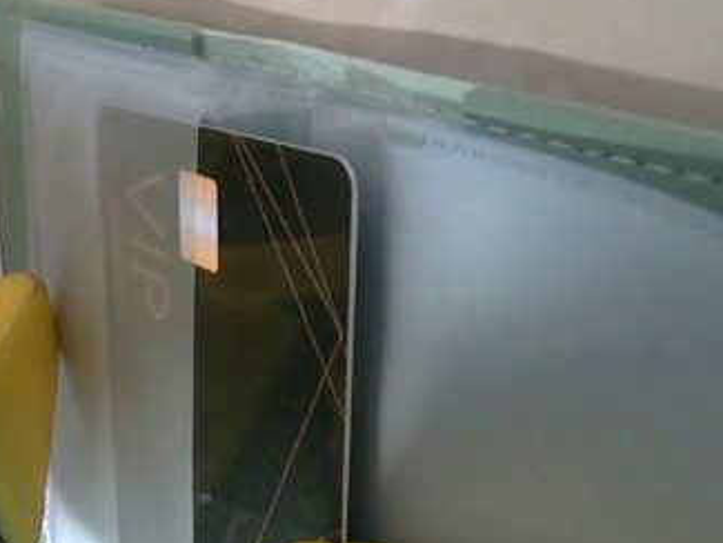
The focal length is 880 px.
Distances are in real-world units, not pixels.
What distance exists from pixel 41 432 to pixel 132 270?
1.10 inches

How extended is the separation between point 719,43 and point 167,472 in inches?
3.74

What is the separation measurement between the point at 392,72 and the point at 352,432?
4.0 cm

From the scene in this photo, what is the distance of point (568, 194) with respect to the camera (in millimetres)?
77

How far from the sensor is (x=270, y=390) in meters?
0.107

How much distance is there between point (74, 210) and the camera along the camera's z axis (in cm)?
14.1

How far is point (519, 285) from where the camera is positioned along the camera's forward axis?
81 mm

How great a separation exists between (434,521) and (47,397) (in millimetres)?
70

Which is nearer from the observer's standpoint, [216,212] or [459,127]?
[459,127]

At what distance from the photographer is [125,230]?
0.129 m

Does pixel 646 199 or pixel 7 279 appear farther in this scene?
pixel 7 279

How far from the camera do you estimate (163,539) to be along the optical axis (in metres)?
0.133

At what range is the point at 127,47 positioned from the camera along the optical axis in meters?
0.124

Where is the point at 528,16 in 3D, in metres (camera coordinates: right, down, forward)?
(0.015, -0.023, 0.080)

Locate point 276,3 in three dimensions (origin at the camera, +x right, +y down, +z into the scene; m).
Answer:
(-0.010, -0.033, 0.105)

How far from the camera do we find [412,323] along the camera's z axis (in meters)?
0.091

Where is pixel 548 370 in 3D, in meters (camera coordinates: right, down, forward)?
(0.017, 0.009, 0.080)

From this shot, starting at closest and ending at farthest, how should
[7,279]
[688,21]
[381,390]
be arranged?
[688,21]
[381,390]
[7,279]

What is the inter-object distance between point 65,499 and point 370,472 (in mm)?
84

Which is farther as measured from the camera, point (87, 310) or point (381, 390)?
point (87, 310)

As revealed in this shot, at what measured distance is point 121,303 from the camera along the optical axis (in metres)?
0.132

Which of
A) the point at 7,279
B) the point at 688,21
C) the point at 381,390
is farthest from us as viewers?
the point at 7,279
